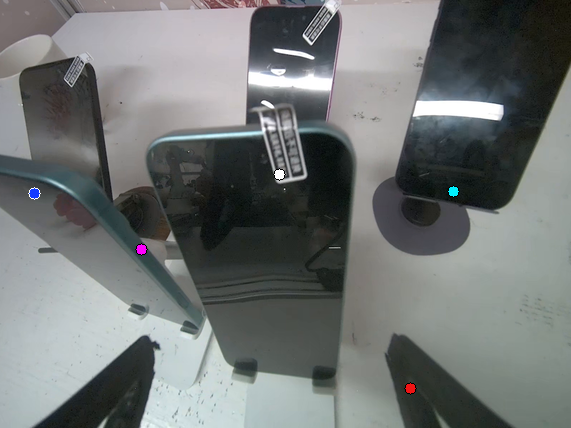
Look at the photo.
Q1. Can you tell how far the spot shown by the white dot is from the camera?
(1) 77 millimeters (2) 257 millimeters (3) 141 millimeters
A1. 1

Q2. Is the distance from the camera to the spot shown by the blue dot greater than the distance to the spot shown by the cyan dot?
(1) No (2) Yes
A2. 1

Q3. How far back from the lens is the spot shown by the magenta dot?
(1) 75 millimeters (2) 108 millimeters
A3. 2

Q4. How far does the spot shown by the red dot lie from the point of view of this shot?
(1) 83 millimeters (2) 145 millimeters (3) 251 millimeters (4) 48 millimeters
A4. 1

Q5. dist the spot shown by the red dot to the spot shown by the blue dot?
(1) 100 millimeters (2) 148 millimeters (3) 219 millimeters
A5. 2

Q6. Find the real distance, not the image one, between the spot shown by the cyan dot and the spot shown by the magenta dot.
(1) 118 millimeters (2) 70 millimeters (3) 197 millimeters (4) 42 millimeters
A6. 3

